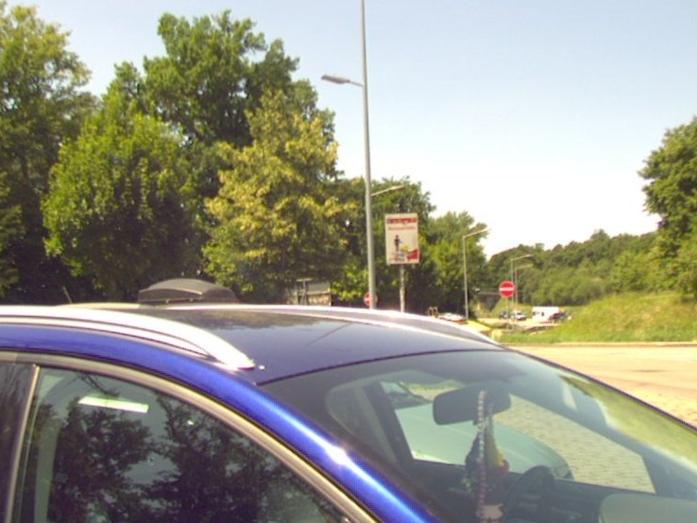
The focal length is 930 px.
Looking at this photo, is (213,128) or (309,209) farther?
(213,128)

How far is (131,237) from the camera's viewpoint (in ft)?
113

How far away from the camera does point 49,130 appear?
1871 inches

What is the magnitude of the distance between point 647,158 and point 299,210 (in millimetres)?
34658

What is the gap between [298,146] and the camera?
963 inches

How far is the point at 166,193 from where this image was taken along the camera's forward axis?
34.3 metres

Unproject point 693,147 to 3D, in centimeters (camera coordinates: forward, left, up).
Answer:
(4950, -1699, 544)

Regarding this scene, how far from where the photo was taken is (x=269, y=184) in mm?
24049

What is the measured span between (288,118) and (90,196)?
41.1 ft

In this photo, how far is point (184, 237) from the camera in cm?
3682

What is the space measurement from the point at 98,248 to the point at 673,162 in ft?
101

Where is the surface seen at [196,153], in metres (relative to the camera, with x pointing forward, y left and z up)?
(68.38, 11.44, 7.79)

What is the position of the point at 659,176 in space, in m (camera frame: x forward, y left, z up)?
(52.58, -16.32, 4.36)

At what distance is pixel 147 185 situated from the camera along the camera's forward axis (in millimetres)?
34523

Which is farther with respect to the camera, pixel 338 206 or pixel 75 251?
pixel 75 251

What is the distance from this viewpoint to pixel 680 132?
176ft

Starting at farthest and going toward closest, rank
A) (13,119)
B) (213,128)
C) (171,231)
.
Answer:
(213,128), (13,119), (171,231)

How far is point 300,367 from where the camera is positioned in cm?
251

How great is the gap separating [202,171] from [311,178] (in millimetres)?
44642

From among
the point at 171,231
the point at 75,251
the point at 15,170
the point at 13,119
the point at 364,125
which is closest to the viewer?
the point at 364,125

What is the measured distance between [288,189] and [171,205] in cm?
1195

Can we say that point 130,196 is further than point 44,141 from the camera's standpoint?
No

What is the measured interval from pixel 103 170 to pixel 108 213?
83.9 inches
